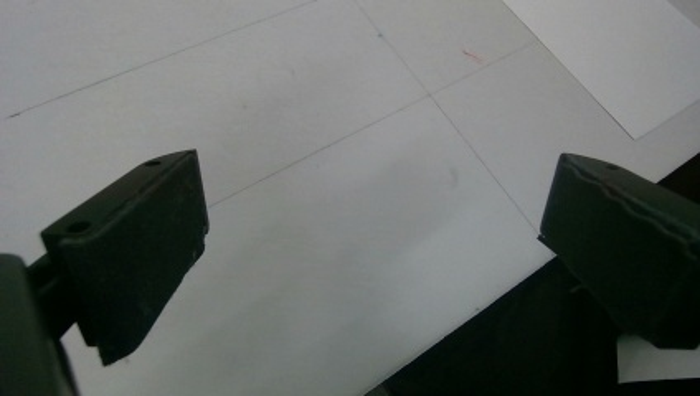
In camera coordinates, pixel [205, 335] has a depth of one hundred forty-eight millimetres.
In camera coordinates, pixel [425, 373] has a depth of one hundred fifty-one millimetres.
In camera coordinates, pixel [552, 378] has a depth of one hundred fifty-five millimetres.
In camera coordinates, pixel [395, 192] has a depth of one hundred seventy-nine millimetres.
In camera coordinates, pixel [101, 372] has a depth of one hundred thirty-nine millimetres.
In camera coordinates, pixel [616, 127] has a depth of two hundred six millimetres.
